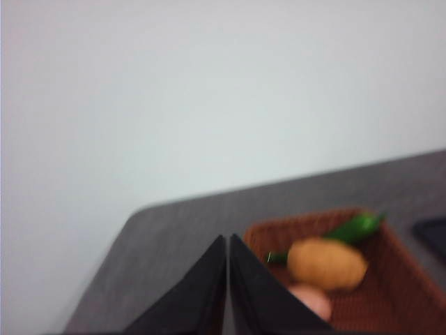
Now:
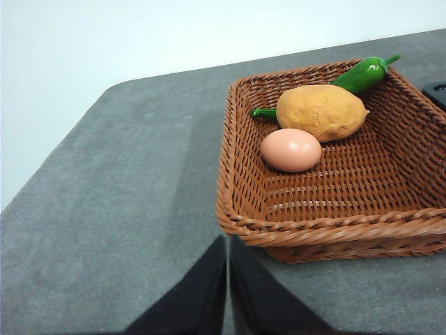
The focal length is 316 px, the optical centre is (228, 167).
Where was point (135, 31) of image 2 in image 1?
[157, 167]
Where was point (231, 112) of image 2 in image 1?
hidden
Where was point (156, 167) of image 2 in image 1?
hidden
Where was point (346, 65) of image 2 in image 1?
[343, 216]
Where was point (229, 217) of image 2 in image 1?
out of view
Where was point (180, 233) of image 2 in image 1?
out of view
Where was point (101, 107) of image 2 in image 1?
[126, 238]
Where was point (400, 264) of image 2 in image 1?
out of view
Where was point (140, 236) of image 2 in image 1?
out of view
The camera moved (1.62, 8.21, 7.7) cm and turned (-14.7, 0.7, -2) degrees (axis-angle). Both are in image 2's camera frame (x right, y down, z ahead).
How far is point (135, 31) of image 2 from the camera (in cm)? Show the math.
Match in image 1: (157, 167)
Lens distortion: small
Corrected for the turn = (157, 167) rotated by (14.7, -0.7, 2) degrees = (152, 81)
Parallax in y = 81 − 31 = 50 px
Pixels from centre = 81 − 167 = -86 px
Depth = (focal length × move down − pixels from centre × move ahead) ÷ parallax = (316 × 8.21 − (-86) × 7.7) ÷ 50 = (2594.36 − (-662.2)) ÷ 50 = 3256.56 ÷ 50 = 65.1 cm
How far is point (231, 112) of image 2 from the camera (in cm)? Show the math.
Match in image 1: hidden, so can't triangulate
Depth ≈ 34.6 cm
